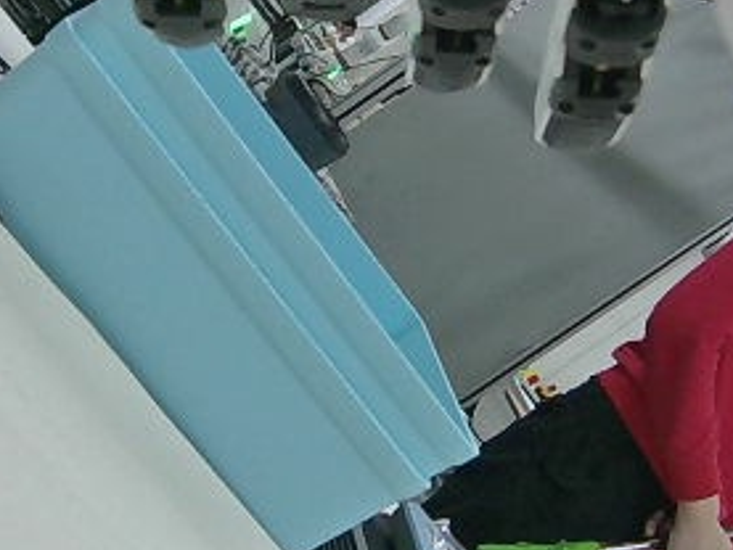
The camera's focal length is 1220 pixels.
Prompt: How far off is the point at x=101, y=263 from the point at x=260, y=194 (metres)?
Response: 0.089

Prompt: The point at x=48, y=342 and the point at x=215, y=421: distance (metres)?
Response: 0.121

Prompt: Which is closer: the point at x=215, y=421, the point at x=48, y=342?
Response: point at x=48, y=342

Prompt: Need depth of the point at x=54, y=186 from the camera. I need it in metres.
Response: 0.610

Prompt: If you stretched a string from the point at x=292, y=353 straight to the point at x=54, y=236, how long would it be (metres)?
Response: 0.137

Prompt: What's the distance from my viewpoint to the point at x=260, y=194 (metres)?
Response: 0.622

